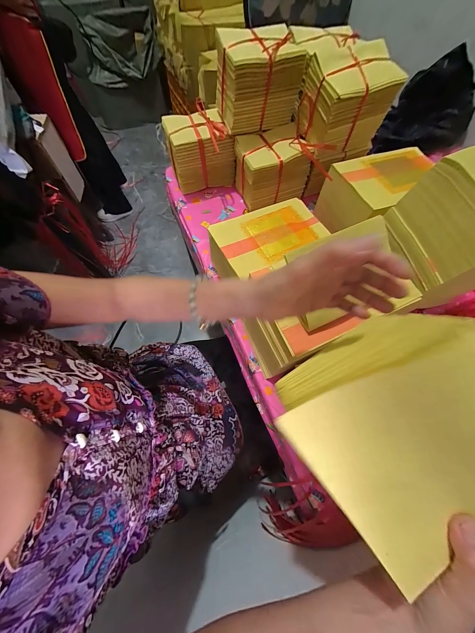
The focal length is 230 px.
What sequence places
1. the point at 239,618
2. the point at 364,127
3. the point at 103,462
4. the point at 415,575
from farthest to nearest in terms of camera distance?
the point at 364,127
the point at 239,618
the point at 103,462
the point at 415,575

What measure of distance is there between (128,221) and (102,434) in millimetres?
1652

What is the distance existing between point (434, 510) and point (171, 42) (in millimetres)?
2373

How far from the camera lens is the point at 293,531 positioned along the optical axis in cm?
42.2

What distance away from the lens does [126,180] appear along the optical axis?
64.90 inches

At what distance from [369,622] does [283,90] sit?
83.6 cm

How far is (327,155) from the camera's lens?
1.849ft

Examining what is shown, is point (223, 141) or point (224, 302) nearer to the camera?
point (224, 302)

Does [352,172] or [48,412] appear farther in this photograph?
[352,172]

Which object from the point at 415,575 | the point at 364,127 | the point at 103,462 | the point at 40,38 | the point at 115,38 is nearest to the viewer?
the point at 415,575

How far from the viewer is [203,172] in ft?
2.022

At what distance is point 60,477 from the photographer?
0.181 m

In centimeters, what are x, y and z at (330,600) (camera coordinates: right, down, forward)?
(8.8, 26.8, 21.7)

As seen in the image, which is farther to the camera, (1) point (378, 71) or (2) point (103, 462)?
(1) point (378, 71)

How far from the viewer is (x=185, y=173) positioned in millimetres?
615

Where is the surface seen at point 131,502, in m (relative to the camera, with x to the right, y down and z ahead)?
(-0.104, 0.183, 0.226)

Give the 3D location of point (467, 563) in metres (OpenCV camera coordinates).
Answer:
(0.151, 0.162, 0.151)

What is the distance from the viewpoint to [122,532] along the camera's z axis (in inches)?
8.15

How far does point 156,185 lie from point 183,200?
4.260ft

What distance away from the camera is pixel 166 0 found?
1255 millimetres

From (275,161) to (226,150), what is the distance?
14.9 centimetres

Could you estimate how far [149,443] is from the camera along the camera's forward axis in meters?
0.317

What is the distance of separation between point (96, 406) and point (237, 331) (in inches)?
12.19
